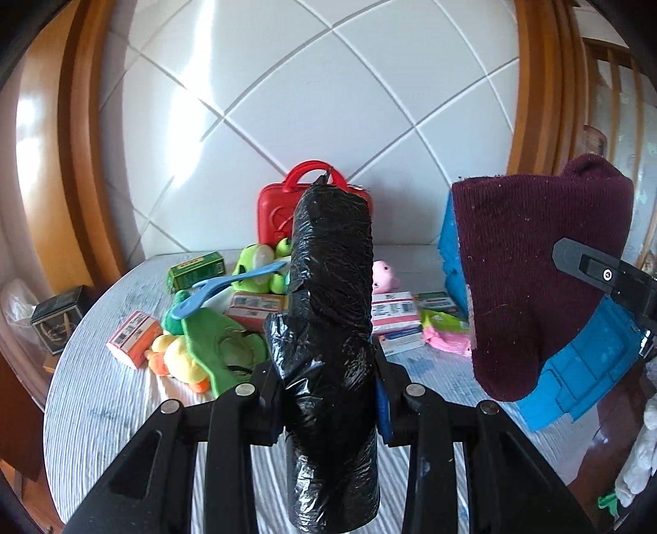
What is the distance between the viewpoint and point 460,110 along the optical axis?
64.2 cm

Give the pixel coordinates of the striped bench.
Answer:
(103, 394)

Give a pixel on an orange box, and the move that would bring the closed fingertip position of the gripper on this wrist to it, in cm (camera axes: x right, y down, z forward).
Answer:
(134, 337), offset (-38.6, 8.6, 25.3)

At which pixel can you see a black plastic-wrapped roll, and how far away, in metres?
(333, 287), 0.103 metres

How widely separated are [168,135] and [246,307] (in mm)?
569

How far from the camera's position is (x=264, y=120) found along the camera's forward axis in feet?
1.950

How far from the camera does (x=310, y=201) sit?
0.394ft

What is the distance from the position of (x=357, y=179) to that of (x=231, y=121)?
0.425 m

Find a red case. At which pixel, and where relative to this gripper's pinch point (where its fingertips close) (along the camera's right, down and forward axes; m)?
(279, 213), offset (-0.113, -0.186, 0.443)

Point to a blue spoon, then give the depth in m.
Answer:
(217, 284), 0.460 m

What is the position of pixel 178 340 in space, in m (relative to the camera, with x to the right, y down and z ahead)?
(-0.237, 0.100, 0.343)

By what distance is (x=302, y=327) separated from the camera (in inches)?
3.65

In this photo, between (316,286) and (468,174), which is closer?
(316,286)

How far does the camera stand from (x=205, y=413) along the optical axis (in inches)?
2.72

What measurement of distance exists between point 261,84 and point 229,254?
53.5 centimetres

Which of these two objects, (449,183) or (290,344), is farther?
(449,183)

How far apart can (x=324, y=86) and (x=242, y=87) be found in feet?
0.762

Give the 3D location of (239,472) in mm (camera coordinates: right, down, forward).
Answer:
(-21, 46, 44)

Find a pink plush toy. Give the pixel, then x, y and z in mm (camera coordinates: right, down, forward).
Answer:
(385, 276), at (124, -2, 526)

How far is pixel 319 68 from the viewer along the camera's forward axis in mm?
529

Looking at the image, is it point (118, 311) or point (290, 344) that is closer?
point (290, 344)

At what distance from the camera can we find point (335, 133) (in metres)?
0.655

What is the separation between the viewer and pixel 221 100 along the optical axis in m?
0.531
